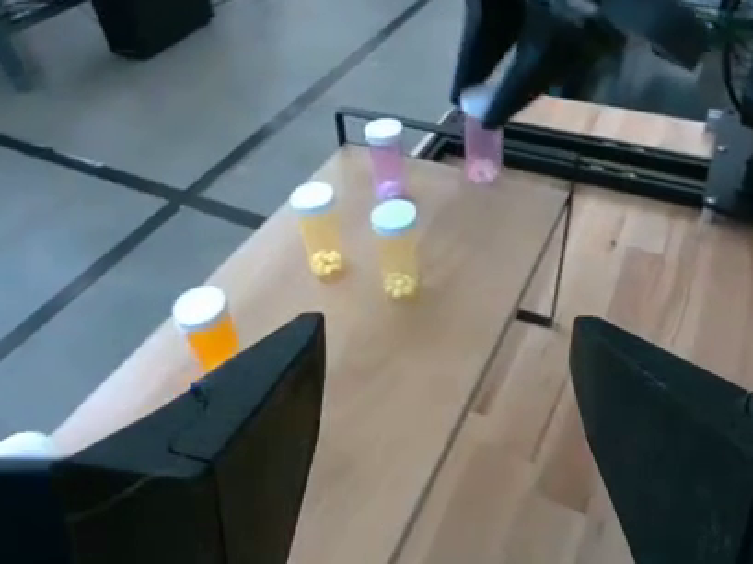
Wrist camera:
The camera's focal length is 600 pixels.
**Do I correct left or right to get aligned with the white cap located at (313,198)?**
left

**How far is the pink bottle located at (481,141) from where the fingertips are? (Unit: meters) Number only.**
0.296

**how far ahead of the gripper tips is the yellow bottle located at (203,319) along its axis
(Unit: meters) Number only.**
0.167

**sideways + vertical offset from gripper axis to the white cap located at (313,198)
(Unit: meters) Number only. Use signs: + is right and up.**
(-0.066, -0.044)

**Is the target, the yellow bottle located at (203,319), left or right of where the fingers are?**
left

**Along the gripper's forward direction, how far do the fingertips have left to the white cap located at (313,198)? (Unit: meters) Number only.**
0.253

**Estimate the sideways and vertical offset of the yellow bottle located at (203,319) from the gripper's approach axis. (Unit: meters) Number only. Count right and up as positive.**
(-0.110, -0.082)

